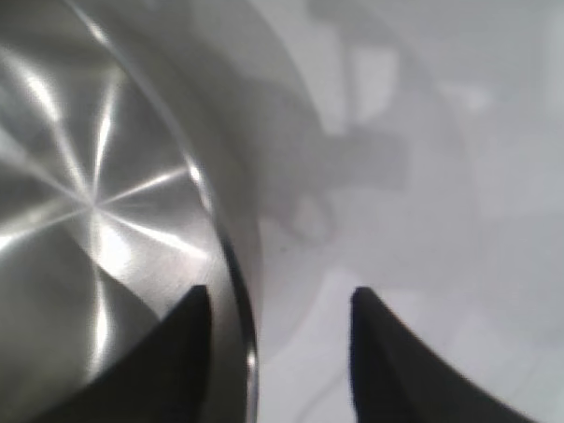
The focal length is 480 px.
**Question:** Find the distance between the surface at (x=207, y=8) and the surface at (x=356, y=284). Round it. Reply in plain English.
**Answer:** As the crow flies, the surface at (x=207, y=8) to the surface at (x=356, y=284) is 15 cm.

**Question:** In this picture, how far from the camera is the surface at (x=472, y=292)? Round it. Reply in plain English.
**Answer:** From the viewpoint of this photo, the surface at (x=472, y=292) is 22 cm away.

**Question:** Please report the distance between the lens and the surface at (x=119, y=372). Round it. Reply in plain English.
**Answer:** The camera sees the surface at (x=119, y=372) at a depth of 8 cm.

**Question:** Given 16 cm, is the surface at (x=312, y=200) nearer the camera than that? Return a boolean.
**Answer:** false

